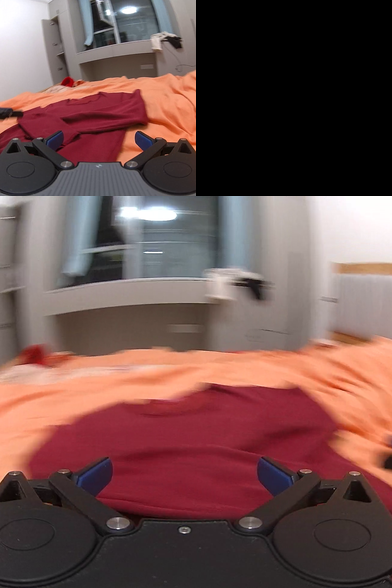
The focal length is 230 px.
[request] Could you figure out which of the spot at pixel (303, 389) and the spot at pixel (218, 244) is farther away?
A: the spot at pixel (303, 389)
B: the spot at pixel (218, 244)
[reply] B
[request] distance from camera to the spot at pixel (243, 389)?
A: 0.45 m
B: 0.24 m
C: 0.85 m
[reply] A
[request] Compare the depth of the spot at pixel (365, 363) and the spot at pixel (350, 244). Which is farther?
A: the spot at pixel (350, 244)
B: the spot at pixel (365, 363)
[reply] A
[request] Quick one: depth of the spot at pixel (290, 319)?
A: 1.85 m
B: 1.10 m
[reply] A
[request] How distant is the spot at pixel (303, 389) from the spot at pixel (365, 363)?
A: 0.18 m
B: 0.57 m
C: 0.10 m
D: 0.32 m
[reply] D
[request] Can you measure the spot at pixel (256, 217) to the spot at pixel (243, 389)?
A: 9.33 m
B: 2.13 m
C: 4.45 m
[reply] B
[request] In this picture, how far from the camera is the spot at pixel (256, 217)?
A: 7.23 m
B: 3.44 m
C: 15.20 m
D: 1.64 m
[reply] D
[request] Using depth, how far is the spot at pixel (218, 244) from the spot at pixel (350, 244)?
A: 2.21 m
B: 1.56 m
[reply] B
